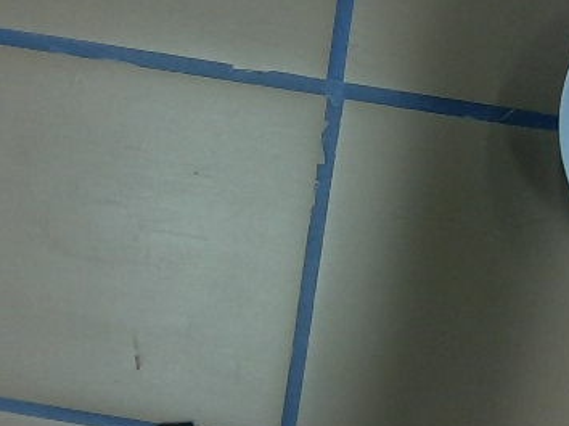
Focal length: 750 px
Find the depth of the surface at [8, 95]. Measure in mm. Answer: approx. 473 millimeters
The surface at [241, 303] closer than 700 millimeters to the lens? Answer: yes
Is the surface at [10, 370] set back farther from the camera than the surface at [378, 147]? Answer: yes
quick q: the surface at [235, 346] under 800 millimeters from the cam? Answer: yes
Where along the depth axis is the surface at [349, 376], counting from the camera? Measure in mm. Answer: approx. 483 millimeters
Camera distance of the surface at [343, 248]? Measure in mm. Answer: approx. 464 millimeters
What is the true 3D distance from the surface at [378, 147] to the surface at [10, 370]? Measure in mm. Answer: approx. 282 millimeters
